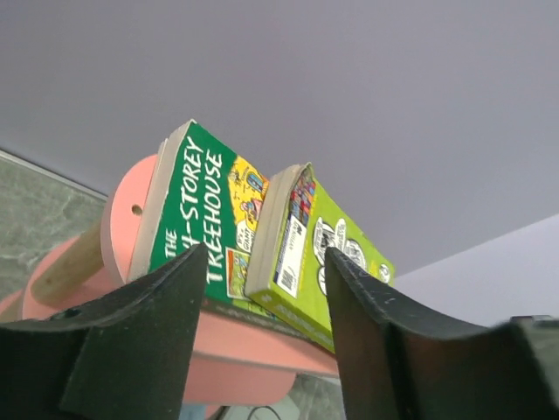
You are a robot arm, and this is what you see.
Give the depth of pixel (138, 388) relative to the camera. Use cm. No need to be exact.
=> 8cm
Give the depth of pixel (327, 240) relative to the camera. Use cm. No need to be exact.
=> 32cm
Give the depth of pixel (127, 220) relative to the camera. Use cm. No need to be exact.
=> 24cm
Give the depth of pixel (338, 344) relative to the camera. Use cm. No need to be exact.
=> 12cm
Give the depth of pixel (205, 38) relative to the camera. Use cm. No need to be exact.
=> 44cm
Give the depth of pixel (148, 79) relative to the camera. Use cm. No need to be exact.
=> 48cm
